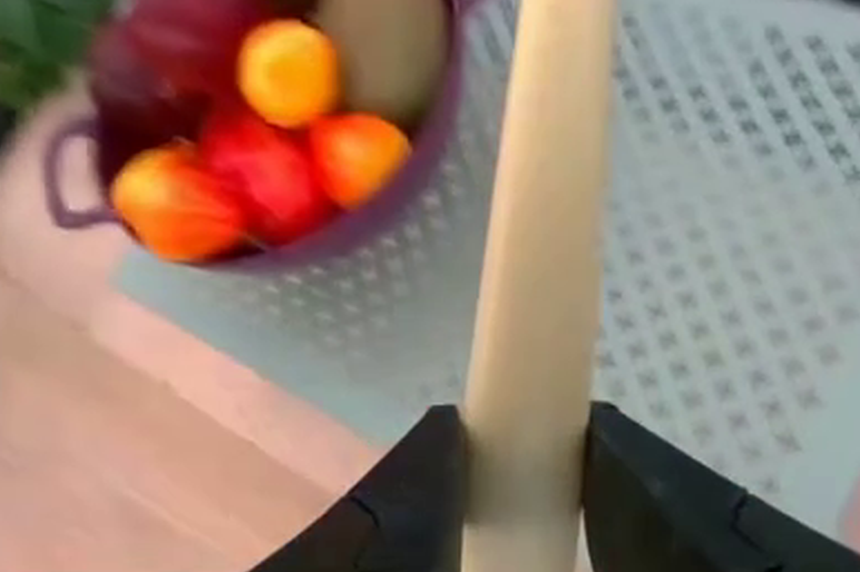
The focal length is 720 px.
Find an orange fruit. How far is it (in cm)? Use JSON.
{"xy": [288, 72], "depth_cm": 22.1}
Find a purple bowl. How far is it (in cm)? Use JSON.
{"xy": [321, 239], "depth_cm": 23.3}
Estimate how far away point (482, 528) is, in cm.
10.5
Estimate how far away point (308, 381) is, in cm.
29.6
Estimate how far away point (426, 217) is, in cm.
30.5
